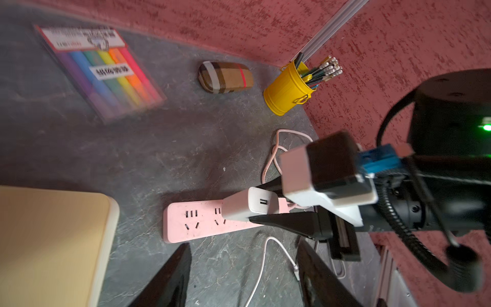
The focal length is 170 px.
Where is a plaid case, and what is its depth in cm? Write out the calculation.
Position in the image: (222, 77)
Edge pixels: (224, 92), (227, 62)
Apparent size = √((227 - 224)² + (92 - 62)²) = 30 px
Physical size ≈ 6.5 cm
Depth = focal length · physical size / apparent size = 170 · 6.5 / 30 = 36.8 cm
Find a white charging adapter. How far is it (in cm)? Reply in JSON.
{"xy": [254, 201], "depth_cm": 18.7}
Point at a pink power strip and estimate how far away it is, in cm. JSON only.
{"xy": [193, 220], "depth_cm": 22.5}
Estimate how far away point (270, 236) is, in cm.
32.7
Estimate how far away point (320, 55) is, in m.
0.661
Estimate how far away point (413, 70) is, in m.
0.499
